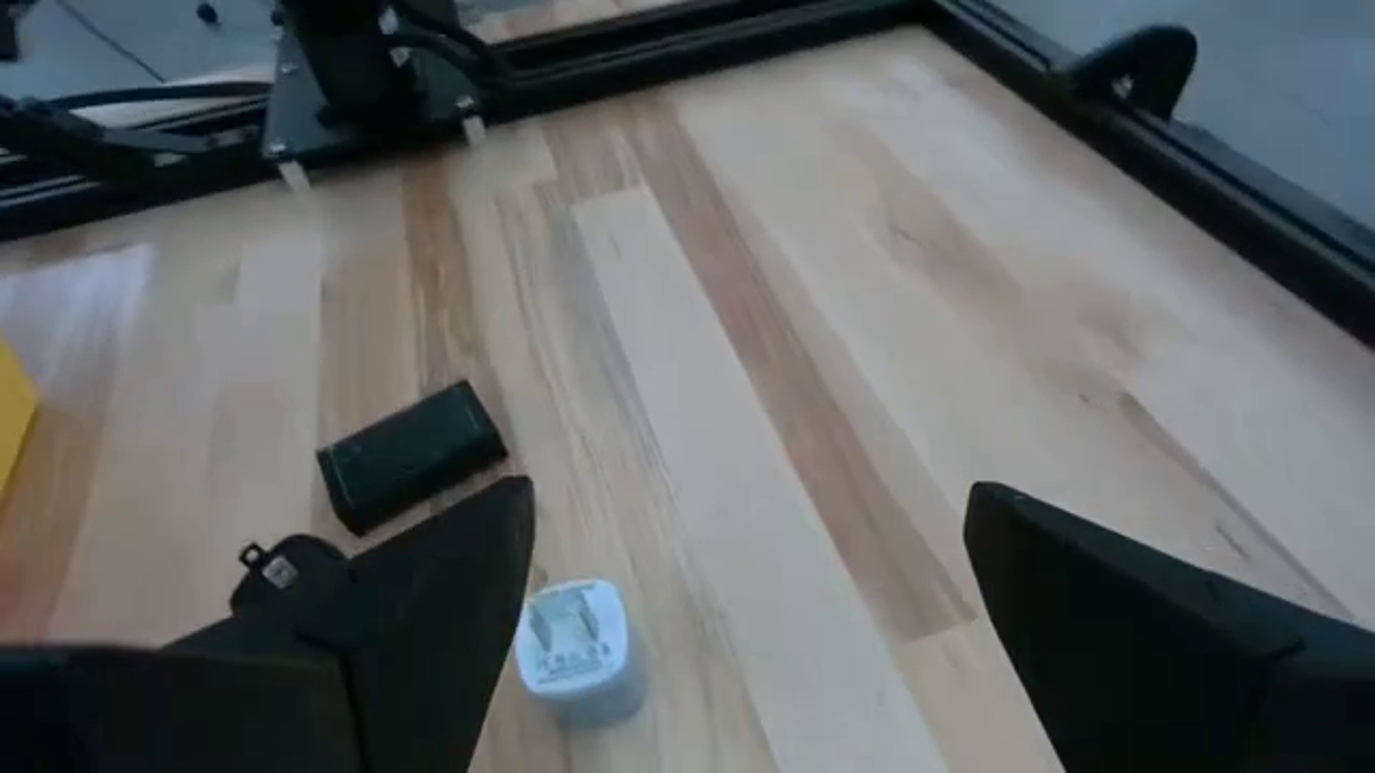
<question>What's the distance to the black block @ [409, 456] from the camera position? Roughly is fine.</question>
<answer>Approx. 26 centimeters.</answer>
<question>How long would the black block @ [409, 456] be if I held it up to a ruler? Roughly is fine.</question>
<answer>Approx. 6 centimeters.</answer>
